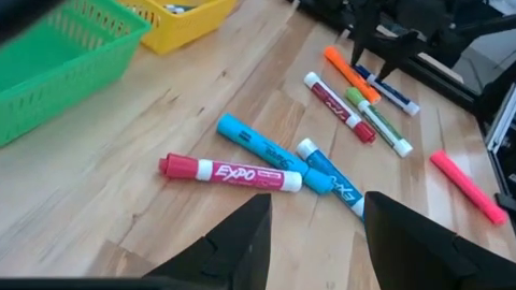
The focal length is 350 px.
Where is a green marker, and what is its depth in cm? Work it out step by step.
Pixel: (386, 129)
Edges: (347, 89), (408, 153)
Span in the image = sqrt((408 - 347)^2 + (153 - 89)^2) = 88 px
Actual span: about 12.1 cm
Depth = focal length * actual span / span in the image = 350 * 12.1 / 88 = 48.1 cm
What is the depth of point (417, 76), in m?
0.67
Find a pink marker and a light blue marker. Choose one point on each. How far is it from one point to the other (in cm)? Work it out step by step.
Pink marker: at (181, 167), depth: about 26.7 cm
Light blue marker: at (233, 129), depth: about 32.1 cm
Difference in the image plane: about 4.5 cm
Depth difference = 32.1 - 26.7 = 5.4 cm
Straight-line distance = sqrt(difference in the image plane^2 + depth difference^2) = sqrt(4.5^2 + 5.4^2) = 7.0 cm
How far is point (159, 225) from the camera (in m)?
0.24
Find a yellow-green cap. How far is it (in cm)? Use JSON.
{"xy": [355, 97], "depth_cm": 48.2}
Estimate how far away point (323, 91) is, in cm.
44.3
